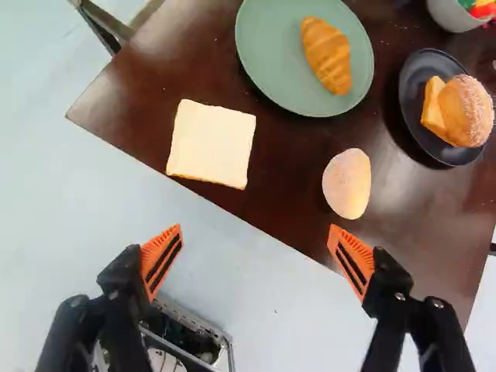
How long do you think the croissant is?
I'd put the croissant at 11.4 cm.

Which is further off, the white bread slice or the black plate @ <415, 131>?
The black plate is further.

